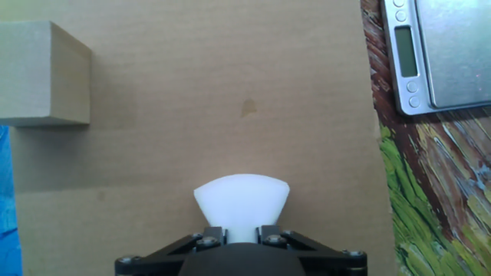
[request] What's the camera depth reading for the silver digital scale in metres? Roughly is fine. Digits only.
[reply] 0.29
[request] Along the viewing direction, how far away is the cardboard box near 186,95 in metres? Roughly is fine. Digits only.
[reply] 0.27
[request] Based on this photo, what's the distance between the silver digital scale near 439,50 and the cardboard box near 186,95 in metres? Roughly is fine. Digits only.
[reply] 0.21
